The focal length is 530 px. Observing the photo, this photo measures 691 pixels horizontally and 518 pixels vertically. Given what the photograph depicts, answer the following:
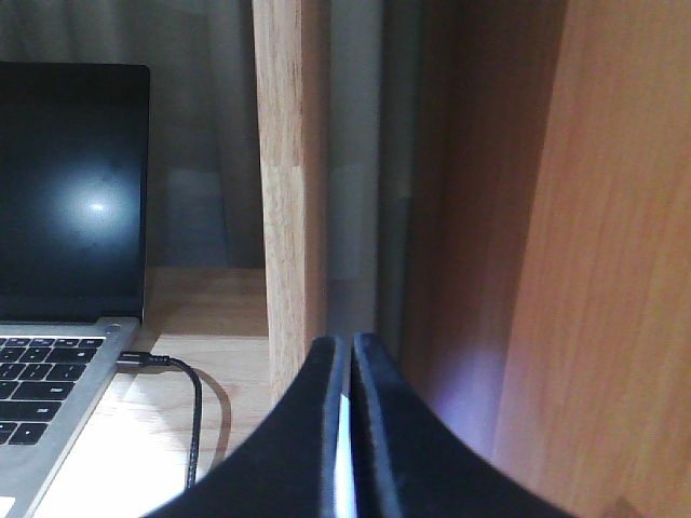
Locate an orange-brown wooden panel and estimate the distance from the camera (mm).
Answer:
[615,271], 276 mm

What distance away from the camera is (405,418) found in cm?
8.2

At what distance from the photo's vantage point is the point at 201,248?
582 millimetres

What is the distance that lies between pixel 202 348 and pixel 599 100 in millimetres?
328

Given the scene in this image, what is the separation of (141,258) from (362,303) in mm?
285

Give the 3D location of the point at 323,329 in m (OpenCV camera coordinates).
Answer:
(-0.015, 0.053, 0.317)

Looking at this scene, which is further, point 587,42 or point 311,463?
point 587,42

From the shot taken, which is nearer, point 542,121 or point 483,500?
point 483,500

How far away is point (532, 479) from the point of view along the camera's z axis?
1.184ft

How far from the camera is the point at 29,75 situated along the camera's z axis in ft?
1.485

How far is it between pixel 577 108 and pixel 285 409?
0.287 metres

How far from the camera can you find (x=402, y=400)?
0.087m

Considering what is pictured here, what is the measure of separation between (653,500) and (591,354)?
76 millimetres

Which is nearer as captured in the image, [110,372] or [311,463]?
[311,463]

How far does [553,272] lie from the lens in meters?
0.339

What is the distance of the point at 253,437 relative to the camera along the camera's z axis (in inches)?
3.01

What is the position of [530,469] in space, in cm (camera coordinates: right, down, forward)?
(12.4, 15.7, 36.8)

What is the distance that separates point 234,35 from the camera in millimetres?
527
